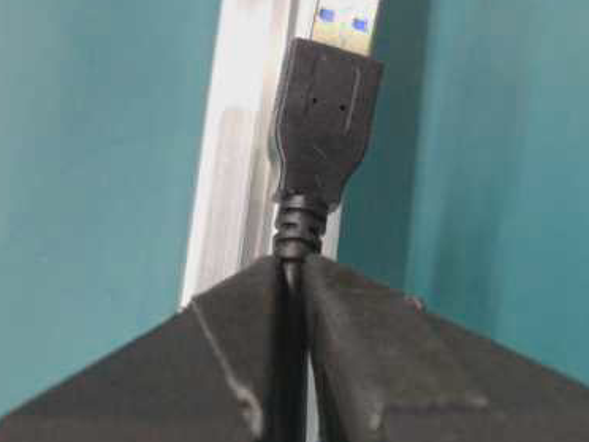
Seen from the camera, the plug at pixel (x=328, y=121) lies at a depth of 162 millimeters.
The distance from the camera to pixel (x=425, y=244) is 234 millimeters.
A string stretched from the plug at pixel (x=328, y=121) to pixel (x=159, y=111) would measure 82 millimeters.
